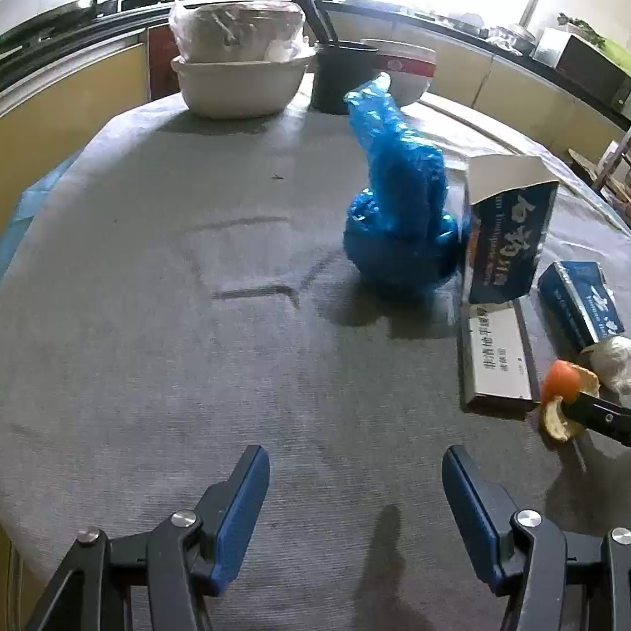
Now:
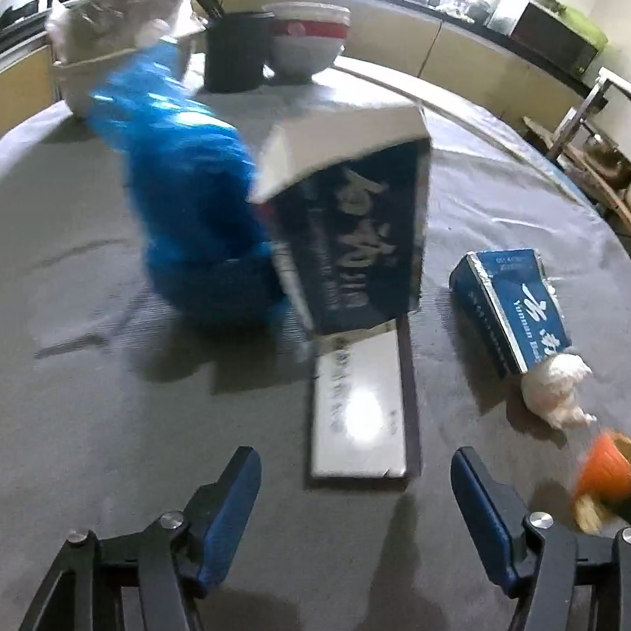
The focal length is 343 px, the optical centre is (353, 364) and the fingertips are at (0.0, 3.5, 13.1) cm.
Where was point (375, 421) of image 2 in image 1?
[510, 363]
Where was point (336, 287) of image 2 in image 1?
[493, 268]
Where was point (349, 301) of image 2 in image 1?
[495, 280]
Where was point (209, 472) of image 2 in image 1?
[394, 394]
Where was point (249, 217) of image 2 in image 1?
[439, 214]
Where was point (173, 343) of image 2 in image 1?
[355, 299]
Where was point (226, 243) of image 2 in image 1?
[425, 229]
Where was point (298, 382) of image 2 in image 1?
[450, 337]
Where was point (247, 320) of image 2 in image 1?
[414, 290]
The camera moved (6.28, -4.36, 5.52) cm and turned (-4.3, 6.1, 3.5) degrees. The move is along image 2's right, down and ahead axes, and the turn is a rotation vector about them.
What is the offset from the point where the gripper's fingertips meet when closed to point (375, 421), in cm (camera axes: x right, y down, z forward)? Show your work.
Match in image 1: (510, 363)
Lens distortion: too large to triangulate
Depth: about 14.1 cm
Right of the camera = (x - centre x) * depth / focal length = (375 - 353) * 14.1 / 343 = 0.9 cm
Down from the camera = (y - centre y) * depth / focal length = (421 - 364) * 14.1 / 343 = 2.3 cm
Offset = (right, down, depth) - fingertips = (0.9, 2.3, 14.1) - (0.0, 3.5, 13.1) = (0.9, -1.2, 1.0) cm
Between the fingers? maybe
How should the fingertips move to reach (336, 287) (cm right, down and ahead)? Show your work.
Match in image 1: (493, 268)
Lens distortion: too large to triangulate
Depth: about 12.5 cm
Right of the camera = (x - centre x) * depth / focal length = (336 - 353) * 12.5 / 343 = -0.6 cm
Down from the camera = (y - centre y) * depth / focal length = (287 - 364) * 12.5 / 343 = -2.8 cm
Offset = (right, down, depth) - fingertips = (-0.6, -2.8, 12.5) - (0.0, 3.5, 13.1) = (-0.6, -6.3, -0.6) cm
Between the fingers? no
